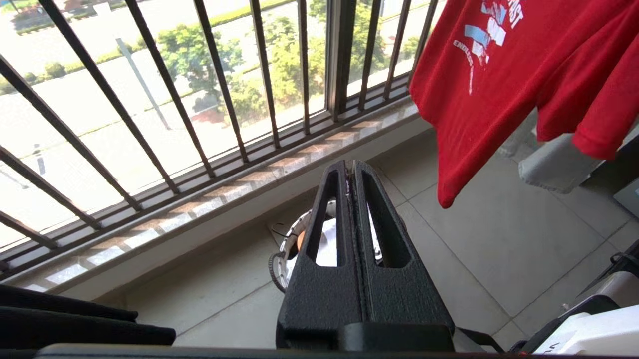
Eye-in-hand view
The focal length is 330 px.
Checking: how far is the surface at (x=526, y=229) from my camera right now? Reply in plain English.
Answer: Looking through the camera, the surface at (x=526, y=229) is about 1.34 m away.
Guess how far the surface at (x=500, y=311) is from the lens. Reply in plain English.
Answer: The scene depth at the surface at (x=500, y=311) is 1.17 m.
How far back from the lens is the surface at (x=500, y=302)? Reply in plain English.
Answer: Relative to the camera, the surface at (x=500, y=302) sits at a depth of 1.18 m.
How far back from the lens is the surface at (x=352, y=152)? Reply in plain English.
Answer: The photo places the surface at (x=352, y=152) at a depth of 1.30 m.
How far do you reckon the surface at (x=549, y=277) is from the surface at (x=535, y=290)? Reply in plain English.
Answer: Going straight from the surface at (x=549, y=277) to the surface at (x=535, y=290) covers 0.09 m.
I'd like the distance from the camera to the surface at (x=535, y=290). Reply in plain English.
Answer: Relative to the camera, the surface at (x=535, y=290) sits at a depth of 1.21 m.
